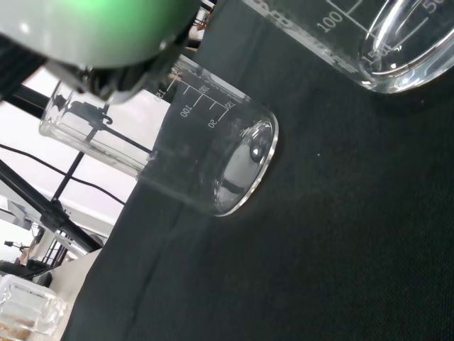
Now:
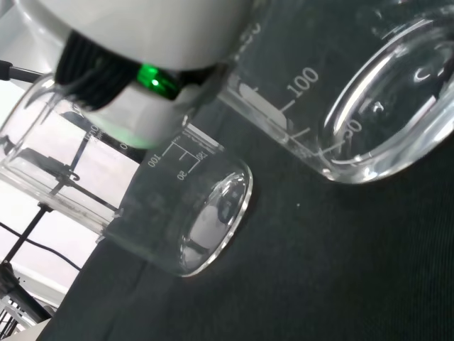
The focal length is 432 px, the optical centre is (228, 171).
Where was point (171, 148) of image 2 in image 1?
[201, 98]
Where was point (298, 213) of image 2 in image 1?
[319, 163]
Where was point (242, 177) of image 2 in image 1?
[269, 124]
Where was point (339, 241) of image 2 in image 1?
[354, 191]
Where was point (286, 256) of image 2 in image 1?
[307, 202]
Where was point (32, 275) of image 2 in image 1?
[78, 207]
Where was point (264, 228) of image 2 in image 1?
[288, 175]
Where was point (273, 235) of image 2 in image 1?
[296, 182]
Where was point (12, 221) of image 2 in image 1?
[55, 159]
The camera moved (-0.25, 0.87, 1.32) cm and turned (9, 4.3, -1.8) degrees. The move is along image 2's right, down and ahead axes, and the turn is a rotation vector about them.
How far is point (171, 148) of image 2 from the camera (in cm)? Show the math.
Same point in image 1: (201, 98)
Lens distortion: small
Without the rotation = (201, 98) rotated by (-9, -4.3, 1.8) degrees = (170, 165)
Shift in y = 165 - 148 = 17 px
Pixels from centre = 165 - 171 = -6 px
Depth = (focal length * move down - pixels from centre * move ahead) / shift = (432 * 0.87 - (-6) * 1.32) / 17 = (375.84 - (-7.92)) / 17 = 383.76 / 17 = 22.6 cm
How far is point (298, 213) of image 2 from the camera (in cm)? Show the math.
Same point in image 1: (319, 163)
Lens distortion: small
Without the rotation = (319, 163) rotated by (-9, -4.3, 1.8) degrees = (285, 233)
Shift in y = 233 - 213 = 20 px
Pixels from centre = 233 - 171 = 62 px
Depth = (focal length * move down - pixels from centre * move ahead) / shift = (432 * 0.87 - 62 * 1.32) / 20 = (375.84 - 81.84) / 20 = 294 / 20 = 14.7 cm
